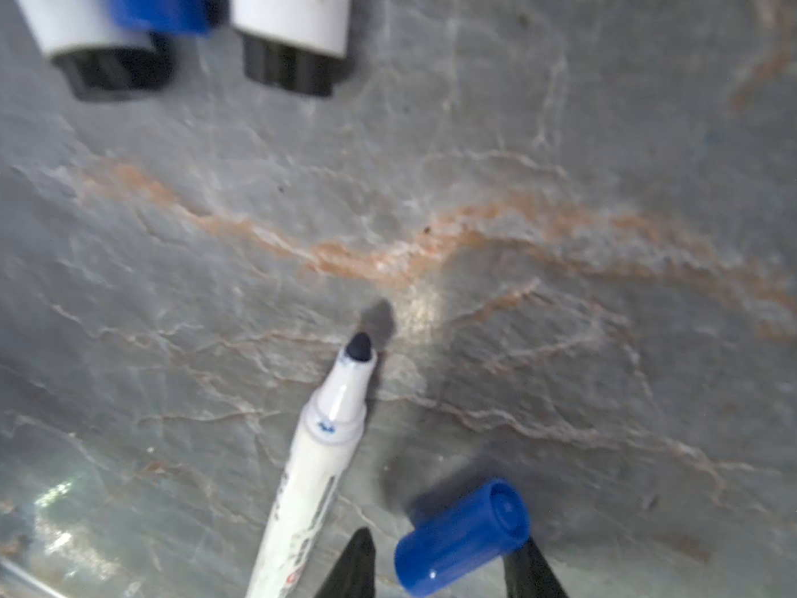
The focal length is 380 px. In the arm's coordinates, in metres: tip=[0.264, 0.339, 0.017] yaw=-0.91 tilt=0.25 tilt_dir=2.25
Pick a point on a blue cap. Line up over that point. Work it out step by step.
Blue cap: pixel (461, 538)
Spot straight below the gripper: (436, 550)
Offset right in the picture: about 0.006 m
Offset up in the picture: about 0.009 m
Picture right, in the arm's axes = (cos(yaw), sin(yaw)) = (cos(-0.91), sin(-0.91)) = (0.614, -0.790)
Picture up, in the arm's axes = (-sin(yaw), cos(yaw)) = (0.790, 0.614)
Move = offset right * picture right + offset up * picture up = 0.006 * (0.614, -0.790) + 0.009 * (0.790, 0.614) = (0.011, 0.001) m
Goal = tip + move = (0.264, 0.339) + (0.011, 0.001) = (0.275, 0.340) m
Distance to move = sqrt(0.011^2 + 0.001^2) = 0.011 m
Lined up before moving (within 0.02 m)? 0.011 < 0.02, so yes
